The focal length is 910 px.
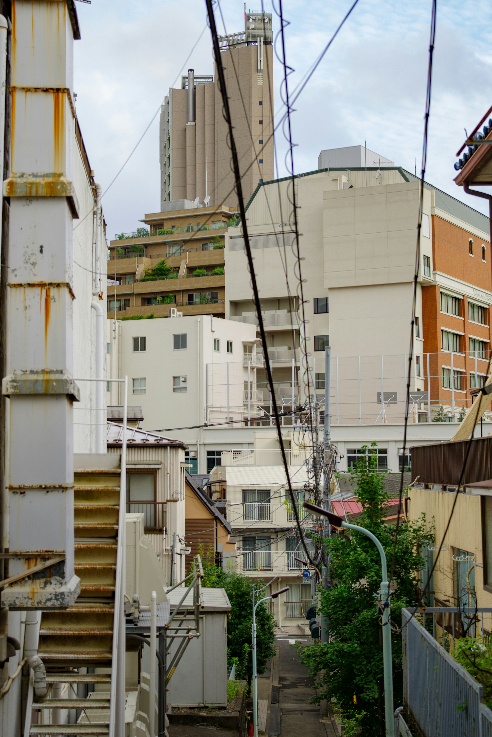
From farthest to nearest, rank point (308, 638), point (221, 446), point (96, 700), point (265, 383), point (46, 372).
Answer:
point (265, 383) > point (221, 446) > point (308, 638) > point (96, 700) > point (46, 372)

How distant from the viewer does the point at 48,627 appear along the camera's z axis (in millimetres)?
9560

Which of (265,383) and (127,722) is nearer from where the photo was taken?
(127,722)

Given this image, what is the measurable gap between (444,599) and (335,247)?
4325cm

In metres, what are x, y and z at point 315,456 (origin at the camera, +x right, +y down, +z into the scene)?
(2.10, 2.65, 27.98)

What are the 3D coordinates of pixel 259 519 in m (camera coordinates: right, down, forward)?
(0.70, 7.89, 48.38)

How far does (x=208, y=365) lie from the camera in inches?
2462

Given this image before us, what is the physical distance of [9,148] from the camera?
25.9ft

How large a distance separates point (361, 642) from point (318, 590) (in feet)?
22.8

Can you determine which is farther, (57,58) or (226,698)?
(226,698)

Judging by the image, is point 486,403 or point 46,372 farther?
point 486,403

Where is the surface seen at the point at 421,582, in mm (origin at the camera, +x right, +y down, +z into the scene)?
(3853, 4693, 20469)

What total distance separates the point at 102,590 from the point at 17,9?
18.9ft

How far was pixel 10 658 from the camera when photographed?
818cm

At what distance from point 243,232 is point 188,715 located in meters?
15.6

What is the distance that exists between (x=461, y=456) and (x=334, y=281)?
146ft

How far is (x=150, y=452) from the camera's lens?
30432 mm

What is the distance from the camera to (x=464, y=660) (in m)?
10.7

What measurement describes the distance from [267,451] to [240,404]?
1270cm

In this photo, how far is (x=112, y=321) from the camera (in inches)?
2239

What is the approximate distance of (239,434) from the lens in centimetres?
5746

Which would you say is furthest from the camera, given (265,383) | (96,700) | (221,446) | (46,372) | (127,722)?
(265,383)

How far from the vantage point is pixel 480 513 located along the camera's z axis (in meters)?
15.8
